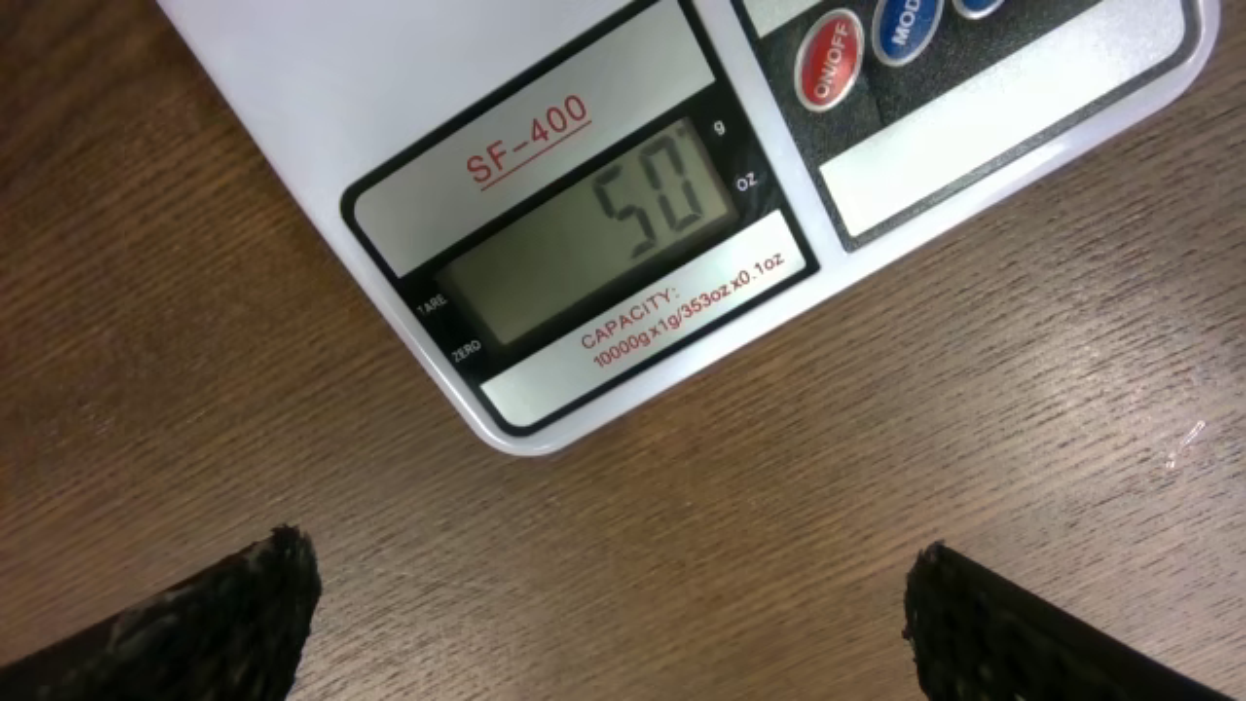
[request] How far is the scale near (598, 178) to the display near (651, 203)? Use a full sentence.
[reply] The direct distance between the scale near (598, 178) and the display near (651, 203) works out to 1.0 centimetres.
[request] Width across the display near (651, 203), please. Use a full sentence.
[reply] To fit around the display near (651, 203), the fingers should spread 1.8 centimetres.
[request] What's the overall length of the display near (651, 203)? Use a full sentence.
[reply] In real life, the display near (651, 203) is about 5.0 centimetres long.
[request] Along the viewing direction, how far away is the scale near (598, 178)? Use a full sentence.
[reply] In this image, the depth of the scale near (598, 178) is roughly 10.9 centimetres.
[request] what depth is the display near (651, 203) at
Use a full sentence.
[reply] The distance between the lens and the display near (651, 203) is 11.2 centimetres.
